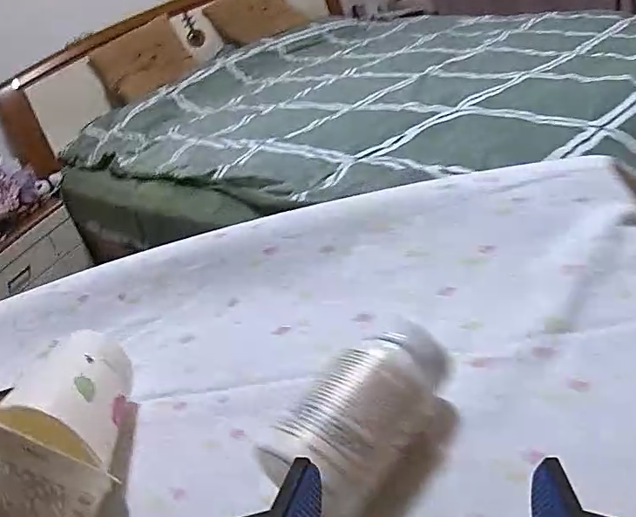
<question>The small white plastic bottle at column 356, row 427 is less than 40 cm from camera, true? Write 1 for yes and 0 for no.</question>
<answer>1</answer>
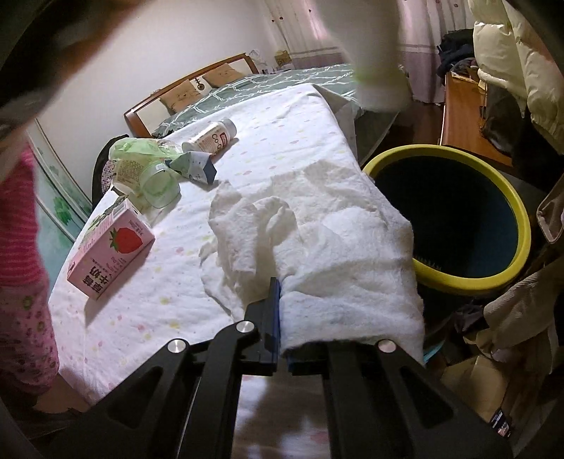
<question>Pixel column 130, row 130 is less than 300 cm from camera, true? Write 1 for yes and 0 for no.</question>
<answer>1</answer>
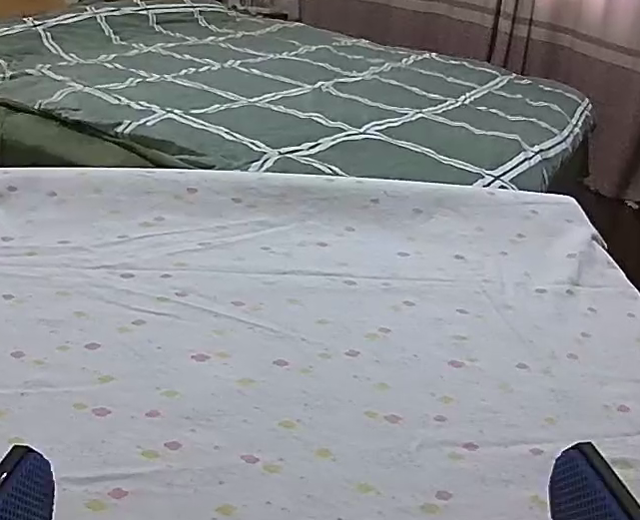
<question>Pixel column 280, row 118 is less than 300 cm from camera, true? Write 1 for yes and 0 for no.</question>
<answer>1</answer>
